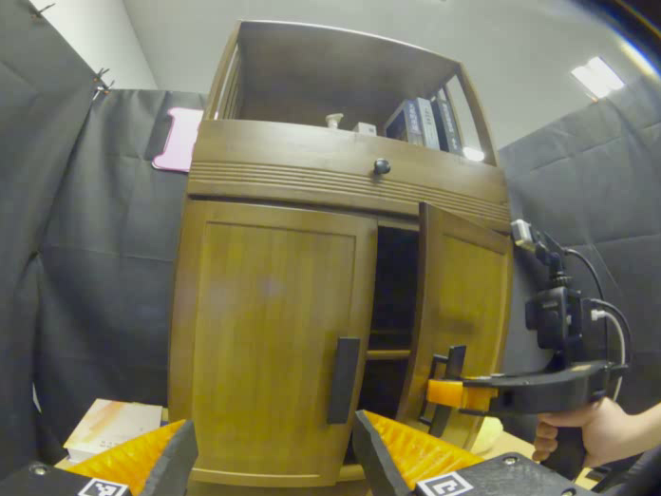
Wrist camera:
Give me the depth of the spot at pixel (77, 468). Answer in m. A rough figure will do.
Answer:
It's 0.05 metres away.
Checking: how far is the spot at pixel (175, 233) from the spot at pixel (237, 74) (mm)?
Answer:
roughly 654 millimetres
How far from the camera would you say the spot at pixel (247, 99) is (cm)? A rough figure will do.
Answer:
92 centimetres, roughly.
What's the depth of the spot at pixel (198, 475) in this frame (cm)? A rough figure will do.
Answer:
I'd say 36 centimetres.
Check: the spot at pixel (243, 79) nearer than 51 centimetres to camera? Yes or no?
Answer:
no
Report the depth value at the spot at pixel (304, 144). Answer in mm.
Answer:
Somewhere near 503 millimetres.
